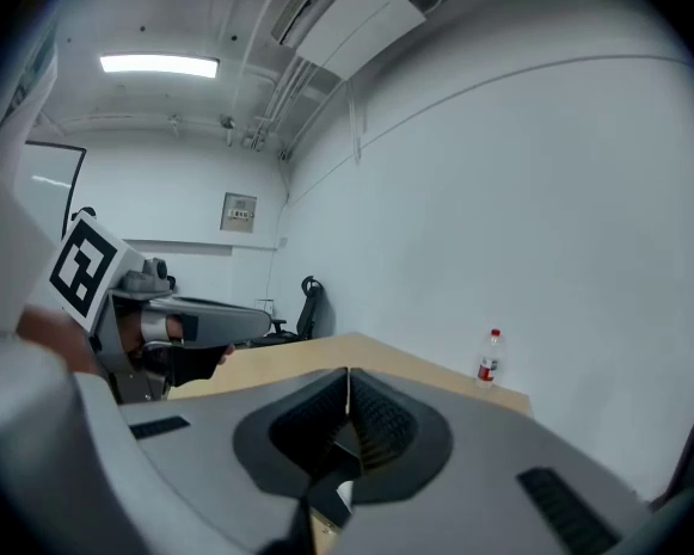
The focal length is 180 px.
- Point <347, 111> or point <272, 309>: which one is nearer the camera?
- Point <347, 111>.
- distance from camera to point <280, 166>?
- Around 8.5 ft.
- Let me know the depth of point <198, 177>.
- Around 6.3 ft.
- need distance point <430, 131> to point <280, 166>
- Around 8.5 ft.
